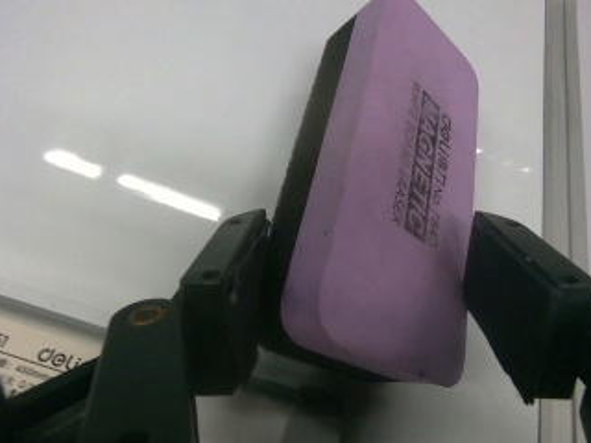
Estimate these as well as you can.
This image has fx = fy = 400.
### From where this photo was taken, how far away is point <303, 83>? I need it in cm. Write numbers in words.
Sixteen centimetres.

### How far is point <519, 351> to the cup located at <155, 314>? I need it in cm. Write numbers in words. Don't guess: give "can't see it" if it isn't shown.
can't see it

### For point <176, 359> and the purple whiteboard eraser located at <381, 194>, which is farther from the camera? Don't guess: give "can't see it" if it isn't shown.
The purple whiteboard eraser located at <381, 194>.

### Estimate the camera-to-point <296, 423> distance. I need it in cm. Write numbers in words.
Eleven centimetres.

